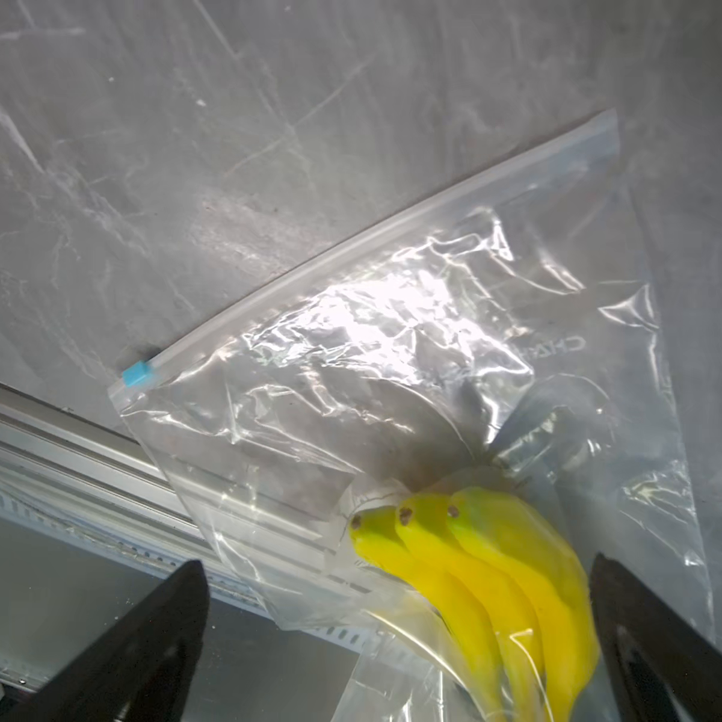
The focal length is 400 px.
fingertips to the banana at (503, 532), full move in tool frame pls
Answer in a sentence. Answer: The TCP reaches the banana at (503, 532) after a tool-frame translation of 1.8 inches right, 2.4 inches down and 2.6 inches forward.
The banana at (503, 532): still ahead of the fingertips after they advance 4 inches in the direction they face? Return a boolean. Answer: False
